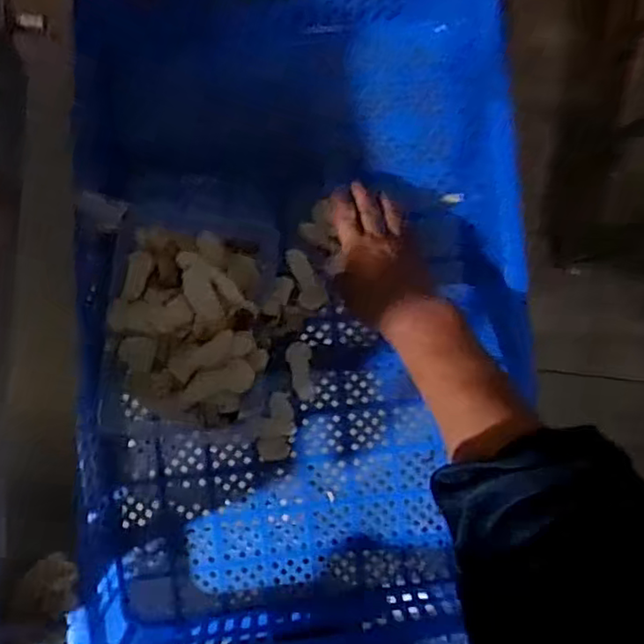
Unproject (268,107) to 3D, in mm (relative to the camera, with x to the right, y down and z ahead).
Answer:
(-51, -204, 602)

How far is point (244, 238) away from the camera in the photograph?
58.5 cm

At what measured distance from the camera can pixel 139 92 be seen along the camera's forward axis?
598 mm

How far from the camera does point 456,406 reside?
42.0cm

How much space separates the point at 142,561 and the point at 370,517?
0.226m

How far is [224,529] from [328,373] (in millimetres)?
184

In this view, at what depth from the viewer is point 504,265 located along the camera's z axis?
529mm

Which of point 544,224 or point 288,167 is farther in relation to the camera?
point 544,224

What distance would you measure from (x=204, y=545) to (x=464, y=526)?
0.342m

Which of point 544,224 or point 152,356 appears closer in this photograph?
point 152,356

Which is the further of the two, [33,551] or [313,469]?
[313,469]

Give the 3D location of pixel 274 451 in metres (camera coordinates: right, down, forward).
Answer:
(-0.047, 0.128, 0.606)

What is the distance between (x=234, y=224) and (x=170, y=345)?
5.05 inches

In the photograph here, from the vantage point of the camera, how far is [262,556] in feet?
1.983

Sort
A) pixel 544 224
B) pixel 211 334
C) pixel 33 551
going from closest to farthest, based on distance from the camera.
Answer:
pixel 33 551 < pixel 211 334 < pixel 544 224

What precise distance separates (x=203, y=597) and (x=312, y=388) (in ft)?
0.762

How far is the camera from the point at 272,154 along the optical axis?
604 millimetres

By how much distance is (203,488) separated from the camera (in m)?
0.602

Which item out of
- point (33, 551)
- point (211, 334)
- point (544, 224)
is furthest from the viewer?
point (544, 224)

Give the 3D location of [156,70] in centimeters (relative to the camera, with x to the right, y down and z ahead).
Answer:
(-15.5, -23.6, 60.0)

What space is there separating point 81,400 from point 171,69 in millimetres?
321

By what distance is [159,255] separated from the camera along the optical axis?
0.568 metres

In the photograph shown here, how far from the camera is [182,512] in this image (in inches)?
23.57
